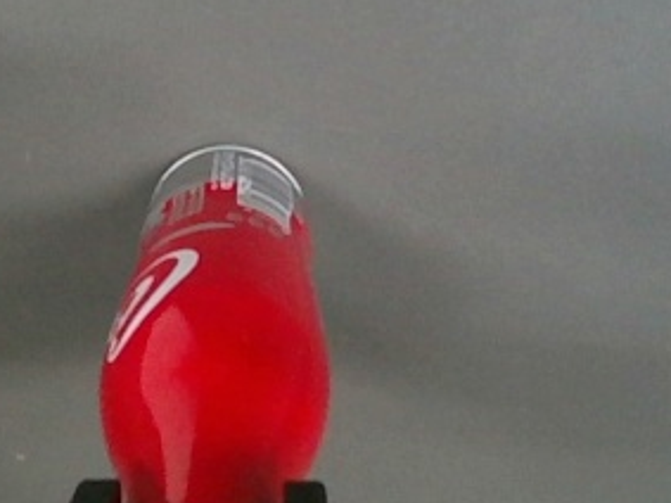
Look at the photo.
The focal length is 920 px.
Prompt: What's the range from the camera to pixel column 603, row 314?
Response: 32.8 centimetres.

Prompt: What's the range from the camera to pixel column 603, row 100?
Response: 29.7 centimetres.

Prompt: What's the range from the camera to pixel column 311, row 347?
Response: 19.9 centimetres.

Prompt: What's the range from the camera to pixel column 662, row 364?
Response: 33.9 centimetres.

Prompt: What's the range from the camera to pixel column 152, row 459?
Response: 16.3 centimetres.

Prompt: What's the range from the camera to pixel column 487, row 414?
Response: 33.9 centimetres.

